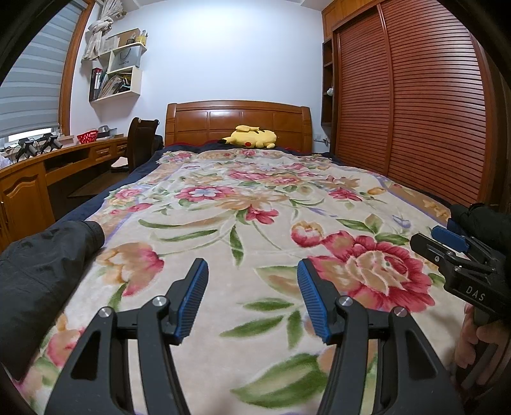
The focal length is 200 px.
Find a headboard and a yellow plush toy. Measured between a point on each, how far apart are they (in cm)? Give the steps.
Headboard: at (238, 123), depth ≈ 175.8 cm
Yellow plush toy: at (252, 137), depth ≈ 161.7 cm
Gap across the image ≈ 25.5 cm
Depth gap = 175.8 - 161.7 = 14.1 cm
Distance = √(gap across the image² + depth gap²) = √(25.5² + 14.1²) = 29.1 cm
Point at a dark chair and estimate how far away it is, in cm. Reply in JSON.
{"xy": [141, 140], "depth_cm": 114.0}
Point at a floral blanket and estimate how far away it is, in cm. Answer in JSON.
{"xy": [255, 198], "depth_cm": 65.3}
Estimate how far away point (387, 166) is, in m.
1.02
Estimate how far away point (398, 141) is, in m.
0.89
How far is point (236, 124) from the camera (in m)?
1.76
